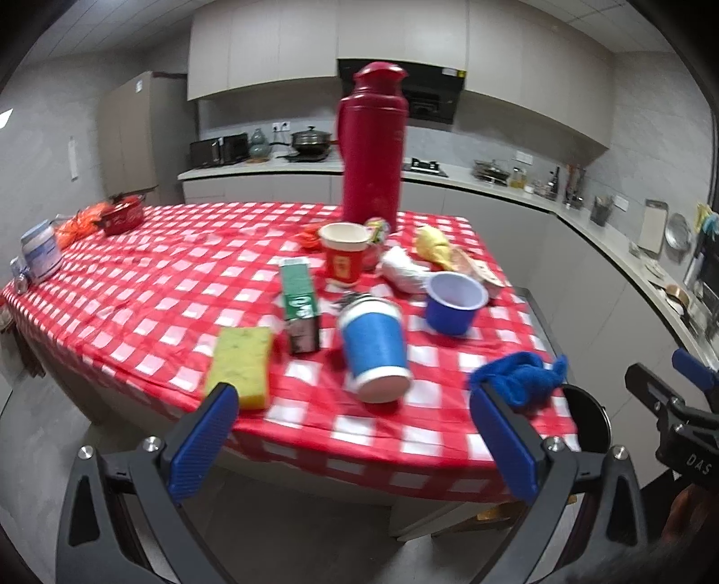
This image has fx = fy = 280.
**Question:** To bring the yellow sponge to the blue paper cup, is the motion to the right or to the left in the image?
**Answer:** right

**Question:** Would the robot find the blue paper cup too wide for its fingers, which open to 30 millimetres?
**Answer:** yes

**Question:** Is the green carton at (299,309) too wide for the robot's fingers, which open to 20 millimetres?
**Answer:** yes

